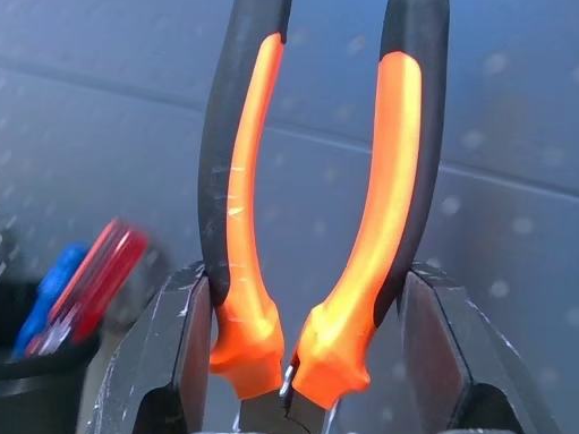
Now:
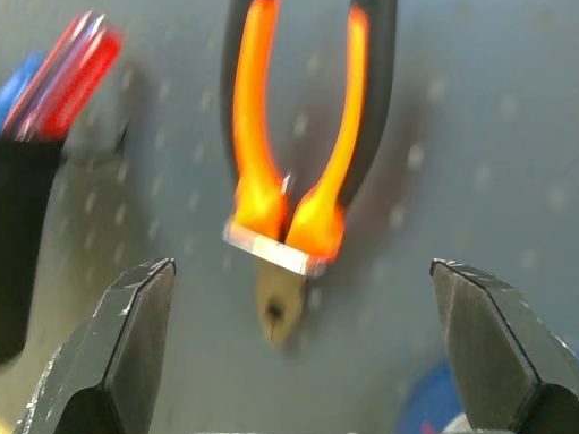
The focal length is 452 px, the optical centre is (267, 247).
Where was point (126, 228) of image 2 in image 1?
hidden
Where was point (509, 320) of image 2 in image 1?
on the gripper
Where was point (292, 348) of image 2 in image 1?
out of view
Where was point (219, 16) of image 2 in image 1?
hidden
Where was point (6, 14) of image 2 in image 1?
[49, 186]
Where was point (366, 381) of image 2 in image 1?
out of view
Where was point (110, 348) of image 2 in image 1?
on the gripper
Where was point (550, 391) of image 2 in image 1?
on the gripper
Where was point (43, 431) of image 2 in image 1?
on the gripper
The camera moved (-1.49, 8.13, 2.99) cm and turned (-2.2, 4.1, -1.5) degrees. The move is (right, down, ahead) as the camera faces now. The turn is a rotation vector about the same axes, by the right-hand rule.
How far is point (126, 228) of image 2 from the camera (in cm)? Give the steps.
In image 1: hidden, so can't triangulate
Depth ≈ 26.4 cm
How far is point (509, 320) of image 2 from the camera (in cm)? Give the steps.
In image 1: it moves with the camera, so can't triangulate
Depth ≈ 9.1 cm
